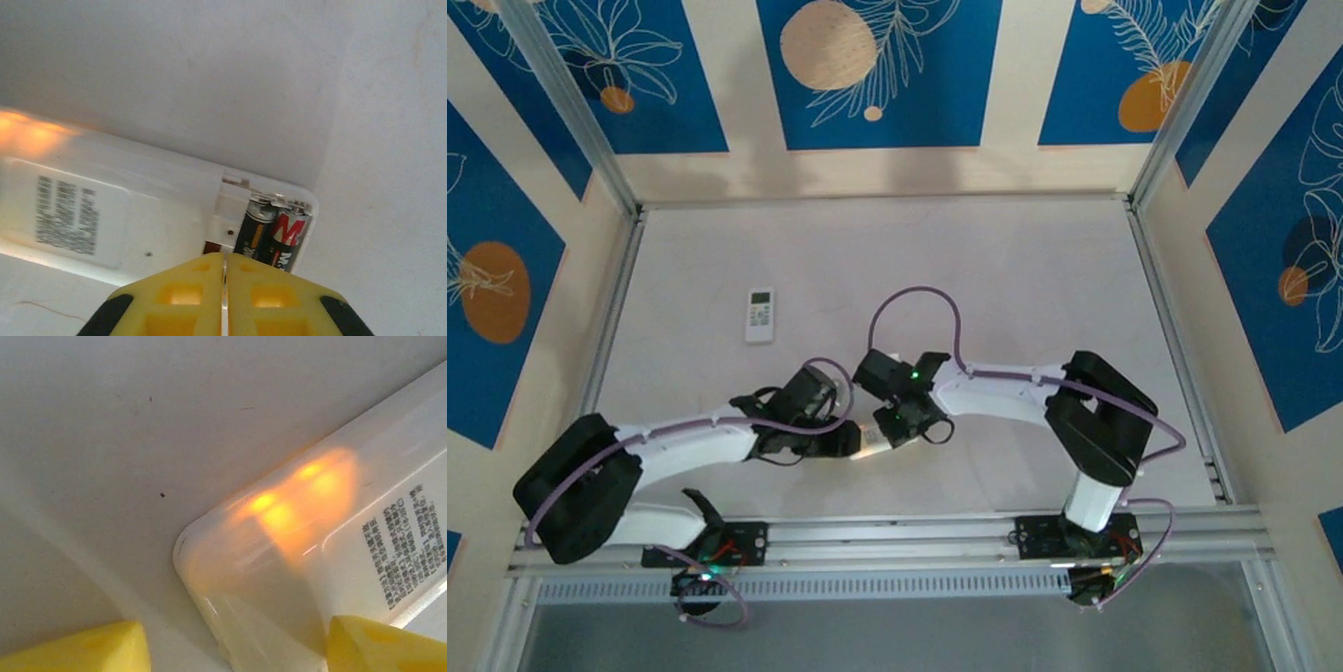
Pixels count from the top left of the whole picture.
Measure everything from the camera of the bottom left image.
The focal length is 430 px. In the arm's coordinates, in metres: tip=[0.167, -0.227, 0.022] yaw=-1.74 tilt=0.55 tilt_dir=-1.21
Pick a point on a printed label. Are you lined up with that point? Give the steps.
Printed label: pixel (405, 548)
Going straight down, the gripper lands at: (233, 637)
Error right in the image ≈ 0.040 m
Error up in the image ≈ 0.017 m
Image right, in the arm's axes = (cos(yaw), sin(yaw)) = (cos(-1.74), sin(-1.74)) = (-0.168, -0.986)
Image up, in the arm's axes = (-sin(yaw), cos(yaw)) = (0.986, -0.168)
Move = error right * image right + error up * image up = 0.040 * (-0.168, -0.986) + 0.017 * (0.986, -0.168) = (0.010, -0.042) m
Goal = tip + move = (0.167, -0.227) + (0.010, -0.042) = (0.177, -0.269) m
Length of the move = sqrt(0.010^2 + (-0.042)^2) = 0.043 m
Lined up (within 0.02 m)? 0.043 >= 0.02, so no
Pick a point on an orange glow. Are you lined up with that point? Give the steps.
Orange glow: pixel (308, 495)
Going straight down, the gripper lands at: (233, 637)
Error right in the image ≈ 0.015 m
Error up in the image ≈ 0.032 m
Image right, in the arm's axes = (cos(yaw), sin(yaw)) = (cos(-1.74), sin(-1.74)) = (-0.168, -0.986)
Image up, in the arm's axes = (-sin(yaw), cos(yaw)) = (0.986, -0.168)
Move = error right * image right + error up * image up = 0.015 * (-0.168, -0.986) + 0.032 * (0.986, -0.168) = (0.029, -0.020) m
Goal = tip + move = (0.167, -0.227) + (0.029, -0.020) = (0.196, -0.247) m
Length of the move = sqrt(0.029^2 + (-0.020)^2) = 0.035 m
Lined up (within 0.02 m)? 0.035 >= 0.02, so no
